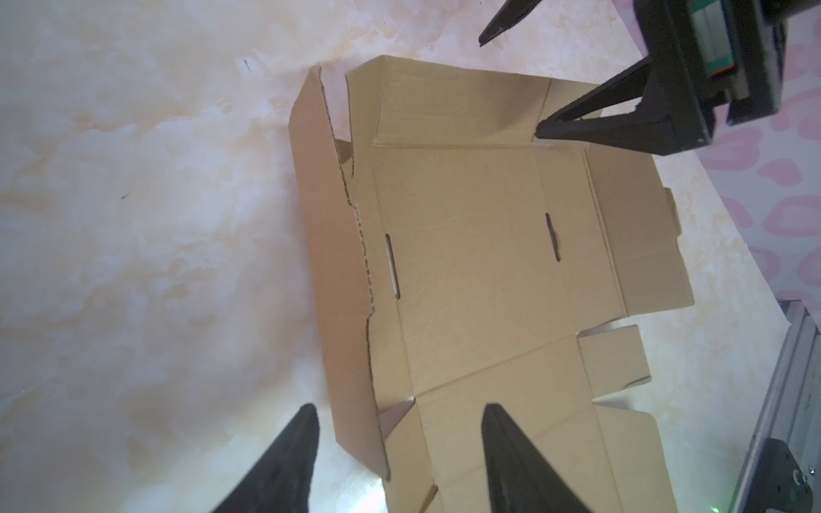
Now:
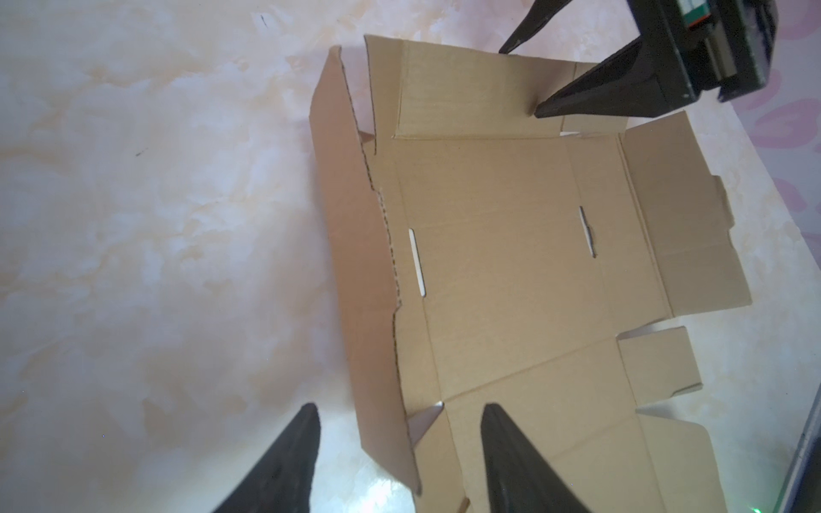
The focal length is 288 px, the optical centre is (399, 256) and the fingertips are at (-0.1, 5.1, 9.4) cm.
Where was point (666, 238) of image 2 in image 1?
[623, 244]
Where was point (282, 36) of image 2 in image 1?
[265, 78]
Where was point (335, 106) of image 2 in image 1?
[315, 136]
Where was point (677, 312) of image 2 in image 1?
[631, 311]
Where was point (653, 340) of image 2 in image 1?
[609, 337]
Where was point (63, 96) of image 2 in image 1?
[48, 143]
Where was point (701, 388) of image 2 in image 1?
[650, 380]
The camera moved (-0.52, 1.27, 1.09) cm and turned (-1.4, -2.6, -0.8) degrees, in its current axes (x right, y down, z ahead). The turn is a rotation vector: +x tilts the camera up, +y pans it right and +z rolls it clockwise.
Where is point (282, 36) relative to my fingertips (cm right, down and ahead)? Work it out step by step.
In image 1: (265, 78)
Lens distortion: small
Corrected for the turn = (265, 78) rotated by (1.4, 2.6, 0.8) degrees = (281, 70)
Parallax in y = 70 - 36 = 34 px
Pixels from centre = 70 - 256 = -186 px
Depth = (focal length * move down - pixels from centre * move ahead) / parallax = (288 * 1.27 - (-186) * 1.09) / 34 = (365.76 - (-202.74)) / 34 = 568.5 / 34 = 16.7 cm
Right of the camera: about -6.8 cm
Down from the camera: about -12.0 cm
From the fingertips = (right, down, depth) - fingertips = (-6.8, -12.0, 16.7) - (-0.1, 5.1, 9.4) = (-6.7, -17.1, 7.3) cm
Between the fingers? no
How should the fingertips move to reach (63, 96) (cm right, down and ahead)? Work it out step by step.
In image 1: (48, 143)
Lens distortion: small
Corrected for the turn = (48, 143) rotated by (1.4, 2.6, 0.8) degrees = (77, 136)
Parallax in y = 136 - 96 = 40 px
Pixels from centre = 136 - 256 = -120 px
Depth = (focal length * move down - pixels from centre * move ahead) / parallax = (288 * 1.27 - (-120) * 1.09) / 40 = (365.76 - (-130.8)) / 40 = 496.56 / 40 = 12.4 cm
Right of the camera: about -14.6 cm
Down from the camera: about -6.5 cm
From the fingertips = (right, down, depth) - fingertips = (-14.6, -6.5, 12.4) - (-0.1, 5.1, 9.4) = (-14.5, -11.6, 3.0) cm
Between the fingers? no
